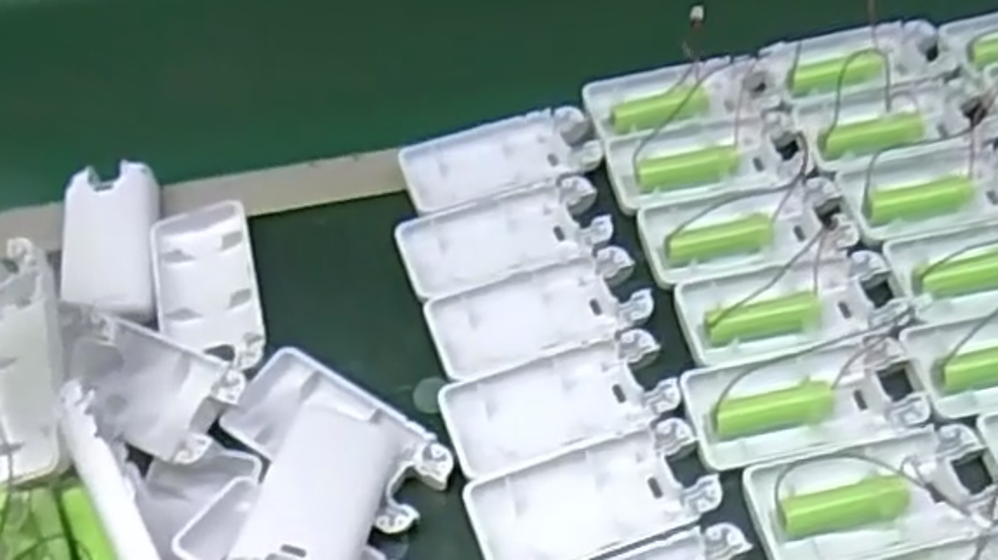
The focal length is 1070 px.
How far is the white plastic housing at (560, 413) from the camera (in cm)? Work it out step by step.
Opposite edges: (454, 448), (676, 382)
True span ≈ 9.7 cm
Span in the image = √((676 - 454)² + (448 - 382)²) = 232 px
Depth = focal length · true span / span in the image = 1070 · 9.7 / 232 = 44.7 cm
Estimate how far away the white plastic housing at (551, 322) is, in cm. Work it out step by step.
Opposite edges: (439, 357), (649, 290)
True span ≈ 9.7 cm
Span in the image = √((649 - 439)² + (357 - 290)²) = 220 px
Depth = focal length · true span / span in the image = 1070 · 9.7 / 220 = 47.2 cm
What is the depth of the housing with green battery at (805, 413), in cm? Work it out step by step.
Opposite edges: (698, 451), (930, 403)
True span ≈ 9.8 cm
Span in the image = √((930 - 698)² + (451 - 403)²) = 237 px
Depth = focal length · true span / span in the image = 1070 · 9.8 / 237 = 44.2 cm
